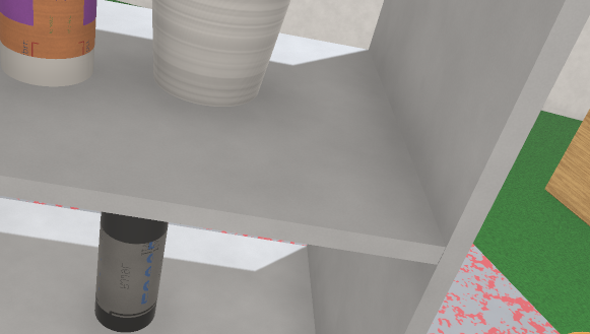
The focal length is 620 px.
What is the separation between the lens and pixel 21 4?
0.915 feet

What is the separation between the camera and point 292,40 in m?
0.433

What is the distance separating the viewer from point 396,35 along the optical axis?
0.388m

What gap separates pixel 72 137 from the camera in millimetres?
268

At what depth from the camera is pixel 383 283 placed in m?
0.331

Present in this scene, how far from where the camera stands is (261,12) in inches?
11.73

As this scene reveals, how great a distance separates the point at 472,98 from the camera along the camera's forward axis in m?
0.264

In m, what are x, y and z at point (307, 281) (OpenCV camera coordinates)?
(0.010, 0.094, 0.505)

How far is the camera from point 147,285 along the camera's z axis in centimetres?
39.9

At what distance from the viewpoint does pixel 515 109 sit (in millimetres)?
229
